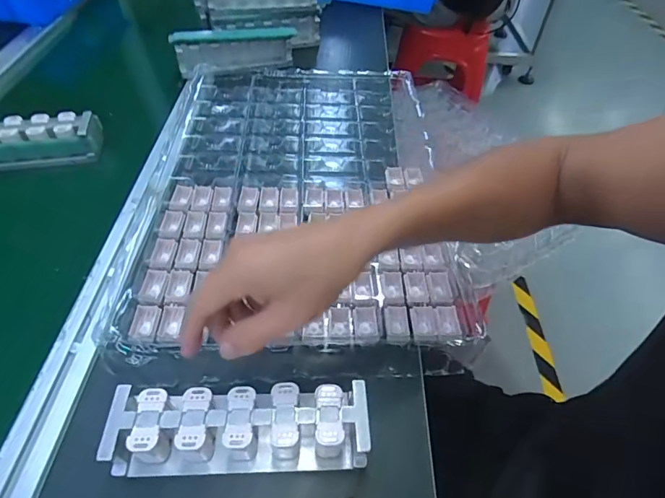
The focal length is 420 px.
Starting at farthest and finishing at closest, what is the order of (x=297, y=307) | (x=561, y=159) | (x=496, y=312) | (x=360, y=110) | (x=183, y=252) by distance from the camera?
(x=496, y=312)
(x=360, y=110)
(x=183, y=252)
(x=561, y=159)
(x=297, y=307)

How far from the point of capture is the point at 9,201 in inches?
19.97

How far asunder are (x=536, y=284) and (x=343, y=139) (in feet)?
2.953

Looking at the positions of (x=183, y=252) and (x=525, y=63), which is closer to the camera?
(x=183, y=252)

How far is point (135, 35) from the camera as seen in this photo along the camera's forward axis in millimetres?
1110

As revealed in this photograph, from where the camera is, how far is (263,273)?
0.918 ft

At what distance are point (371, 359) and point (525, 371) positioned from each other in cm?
101.1

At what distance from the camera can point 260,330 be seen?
286mm

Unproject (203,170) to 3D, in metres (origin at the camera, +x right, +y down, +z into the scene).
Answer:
(-0.169, -0.103, 0.548)

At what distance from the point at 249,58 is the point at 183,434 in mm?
624

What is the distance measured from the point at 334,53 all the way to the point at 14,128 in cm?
64.8

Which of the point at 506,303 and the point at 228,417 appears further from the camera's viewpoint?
the point at 506,303

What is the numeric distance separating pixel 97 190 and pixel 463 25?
4.375ft

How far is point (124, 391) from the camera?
0.316 metres

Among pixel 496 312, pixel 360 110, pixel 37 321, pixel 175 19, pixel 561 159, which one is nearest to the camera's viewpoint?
pixel 561 159

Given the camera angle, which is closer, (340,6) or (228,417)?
(228,417)

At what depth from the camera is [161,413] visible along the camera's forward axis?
1.005 feet

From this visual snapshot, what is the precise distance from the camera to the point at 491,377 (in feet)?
4.004

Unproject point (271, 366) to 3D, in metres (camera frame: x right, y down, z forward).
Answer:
(-0.055, 0.105, 0.374)

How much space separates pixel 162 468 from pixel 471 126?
93.4cm

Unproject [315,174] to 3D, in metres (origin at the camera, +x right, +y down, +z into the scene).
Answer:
(-0.022, -0.098, 0.548)

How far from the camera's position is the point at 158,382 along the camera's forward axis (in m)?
0.364

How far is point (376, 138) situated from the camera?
60.8 centimetres
